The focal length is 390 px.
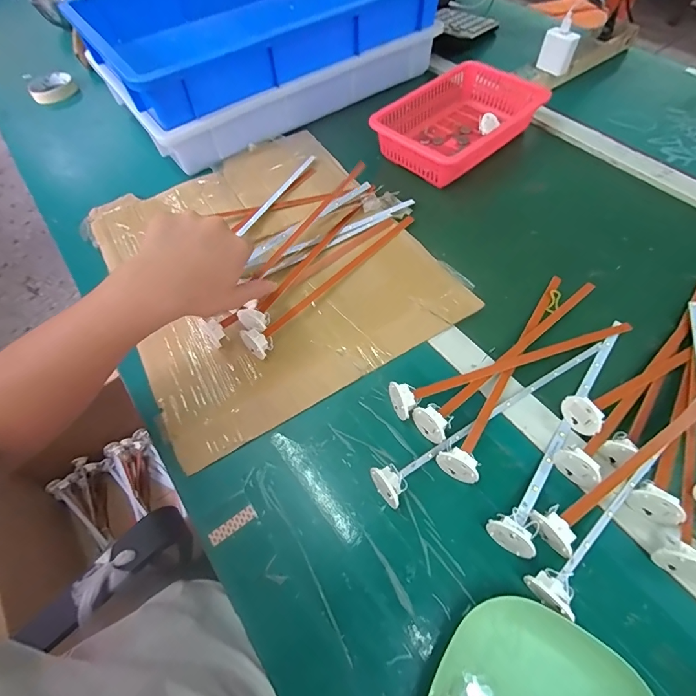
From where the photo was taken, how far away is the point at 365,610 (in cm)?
32.1

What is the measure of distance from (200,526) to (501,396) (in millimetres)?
318

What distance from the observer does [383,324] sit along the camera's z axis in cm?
45.4

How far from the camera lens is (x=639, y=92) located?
0.715 meters

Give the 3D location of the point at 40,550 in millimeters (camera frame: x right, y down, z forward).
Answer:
(-881, 581, 1110)

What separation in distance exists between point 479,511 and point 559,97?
0.804 meters

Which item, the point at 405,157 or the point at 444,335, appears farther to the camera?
the point at 405,157

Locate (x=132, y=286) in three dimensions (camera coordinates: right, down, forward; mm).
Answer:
(-174, -49, 313)

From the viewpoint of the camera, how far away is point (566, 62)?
2.131ft

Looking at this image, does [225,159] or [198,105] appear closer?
[198,105]

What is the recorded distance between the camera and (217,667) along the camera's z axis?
1.304 ft

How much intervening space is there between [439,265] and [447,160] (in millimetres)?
168

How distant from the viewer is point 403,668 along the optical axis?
0.976 ft

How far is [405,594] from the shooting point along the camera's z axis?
1.065 feet

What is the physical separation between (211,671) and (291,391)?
0.291m

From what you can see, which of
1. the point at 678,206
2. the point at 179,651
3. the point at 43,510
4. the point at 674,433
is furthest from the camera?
the point at 43,510

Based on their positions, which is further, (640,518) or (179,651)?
(179,651)

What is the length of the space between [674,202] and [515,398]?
0.419 metres

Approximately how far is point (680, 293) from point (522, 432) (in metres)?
0.287

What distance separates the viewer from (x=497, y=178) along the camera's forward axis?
0.604 meters

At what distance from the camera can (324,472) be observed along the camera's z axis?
0.378 m

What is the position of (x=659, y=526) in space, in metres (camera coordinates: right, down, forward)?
(0.270, 0.155, 0.337)

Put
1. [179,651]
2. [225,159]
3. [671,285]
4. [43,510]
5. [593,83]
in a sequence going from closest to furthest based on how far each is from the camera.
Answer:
[179,651] < [671,285] < [225,159] < [593,83] < [43,510]
